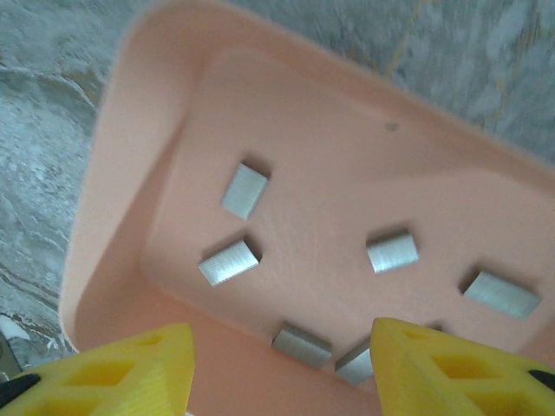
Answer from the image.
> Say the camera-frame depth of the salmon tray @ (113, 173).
108 millimeters
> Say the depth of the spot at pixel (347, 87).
118 millimeters
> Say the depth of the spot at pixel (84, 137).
141 millimeters
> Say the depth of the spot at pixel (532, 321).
137 millimeters
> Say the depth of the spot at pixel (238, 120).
128 millimeters
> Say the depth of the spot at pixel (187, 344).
89 millimeters
